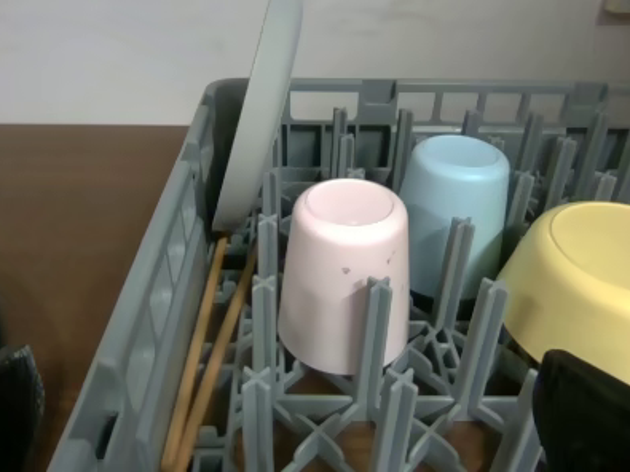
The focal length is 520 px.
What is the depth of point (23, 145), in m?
0.58
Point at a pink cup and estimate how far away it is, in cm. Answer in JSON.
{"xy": [340, 273], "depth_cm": 24.5}
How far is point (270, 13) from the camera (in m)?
0.29
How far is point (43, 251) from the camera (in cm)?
41.0
